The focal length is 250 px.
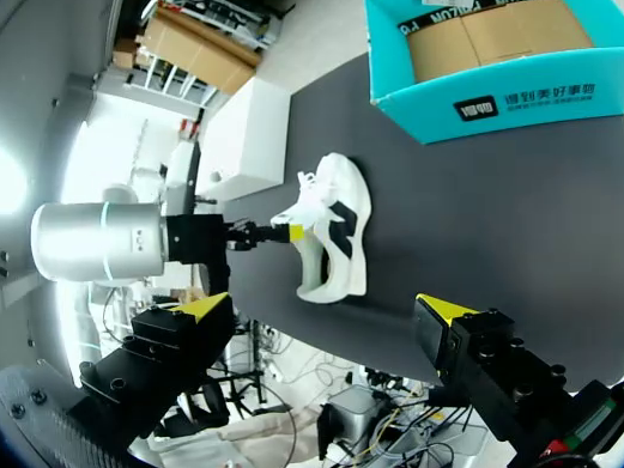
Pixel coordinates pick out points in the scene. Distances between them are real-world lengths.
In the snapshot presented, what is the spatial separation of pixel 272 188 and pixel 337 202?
331 millimetres

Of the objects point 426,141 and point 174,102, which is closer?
point 426,141

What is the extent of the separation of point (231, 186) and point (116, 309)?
1.61 m

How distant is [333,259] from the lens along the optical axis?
42.3 centimetres

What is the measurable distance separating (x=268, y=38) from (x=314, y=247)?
336.6cm

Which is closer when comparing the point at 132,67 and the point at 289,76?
the point at 289,76

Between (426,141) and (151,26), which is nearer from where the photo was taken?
(426,141)

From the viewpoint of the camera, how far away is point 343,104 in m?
0.55

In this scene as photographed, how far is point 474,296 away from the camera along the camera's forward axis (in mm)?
312

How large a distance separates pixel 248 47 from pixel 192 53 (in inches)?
32.04

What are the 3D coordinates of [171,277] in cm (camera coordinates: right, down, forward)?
(-217.6, 71.4, 348.9)

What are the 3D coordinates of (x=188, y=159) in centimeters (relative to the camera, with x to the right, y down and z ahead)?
(-91.7, -52.5, 165.5)

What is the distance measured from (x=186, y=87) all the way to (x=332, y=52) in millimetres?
3665

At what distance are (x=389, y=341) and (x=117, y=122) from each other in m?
5.48

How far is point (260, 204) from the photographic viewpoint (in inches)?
30.54

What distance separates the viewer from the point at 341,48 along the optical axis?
169.2 cm

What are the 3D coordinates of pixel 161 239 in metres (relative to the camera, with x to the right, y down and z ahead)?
(-0.176, 0.011, 0.258)

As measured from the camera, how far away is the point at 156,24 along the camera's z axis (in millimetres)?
1887

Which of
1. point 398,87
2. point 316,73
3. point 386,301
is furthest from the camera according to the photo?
point 316,73

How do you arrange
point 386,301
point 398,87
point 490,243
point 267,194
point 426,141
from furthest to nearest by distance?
1. point 267,194
2. point 386,301
3. point 426,141
4. point 398,87
5. point 490,243

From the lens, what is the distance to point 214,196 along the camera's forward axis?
2.872 feet

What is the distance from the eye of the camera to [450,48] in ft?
1.08

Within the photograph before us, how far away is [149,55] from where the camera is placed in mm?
2832
